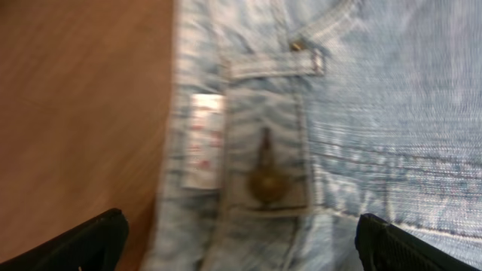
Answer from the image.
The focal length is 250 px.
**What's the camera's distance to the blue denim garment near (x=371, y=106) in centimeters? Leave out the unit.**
13.3

